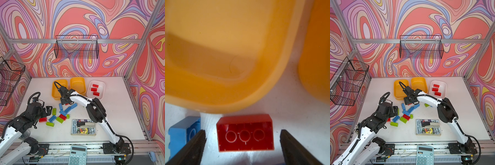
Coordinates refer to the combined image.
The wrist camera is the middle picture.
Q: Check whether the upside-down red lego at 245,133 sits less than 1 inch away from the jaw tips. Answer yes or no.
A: yes
